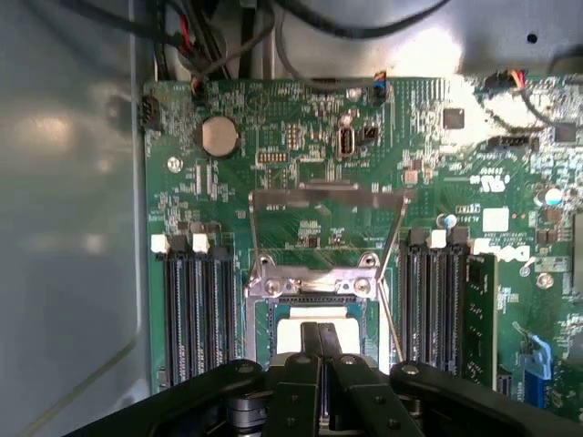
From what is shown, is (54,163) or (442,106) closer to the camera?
(54,163)

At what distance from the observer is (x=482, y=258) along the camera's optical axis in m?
0.167

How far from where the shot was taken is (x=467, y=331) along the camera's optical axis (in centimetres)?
18.3

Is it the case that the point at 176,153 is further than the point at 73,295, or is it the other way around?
the point at 176,153

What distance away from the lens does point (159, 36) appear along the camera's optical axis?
0.501ft

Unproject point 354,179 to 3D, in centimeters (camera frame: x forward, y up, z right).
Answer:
(18.8, 2.2, 3.3)

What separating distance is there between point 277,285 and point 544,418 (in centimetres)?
12.6

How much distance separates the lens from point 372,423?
7.3cm

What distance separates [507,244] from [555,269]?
0.029 metres

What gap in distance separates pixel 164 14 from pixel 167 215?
0.114m

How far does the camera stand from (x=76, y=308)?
13.5cm

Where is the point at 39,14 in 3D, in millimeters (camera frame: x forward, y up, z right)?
(116, 68, -82)

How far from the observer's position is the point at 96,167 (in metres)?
0.149

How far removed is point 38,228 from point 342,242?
13.2 cm

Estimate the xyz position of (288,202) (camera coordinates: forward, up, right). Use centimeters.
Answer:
(18.9, 1.1, -0.1)

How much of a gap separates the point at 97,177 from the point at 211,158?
0.058 metres

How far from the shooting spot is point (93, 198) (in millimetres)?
147

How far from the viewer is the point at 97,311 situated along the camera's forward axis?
0.150 meters

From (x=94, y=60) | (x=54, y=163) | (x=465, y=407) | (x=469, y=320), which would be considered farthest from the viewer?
(x=469, y=320)

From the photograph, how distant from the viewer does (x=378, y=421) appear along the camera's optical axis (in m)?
0.074

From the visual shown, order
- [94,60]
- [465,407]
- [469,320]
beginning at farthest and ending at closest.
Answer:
[469,320]
[94,60]
[465,407]

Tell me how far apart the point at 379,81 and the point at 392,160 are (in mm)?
41

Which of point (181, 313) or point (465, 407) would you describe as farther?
point (181, 313)
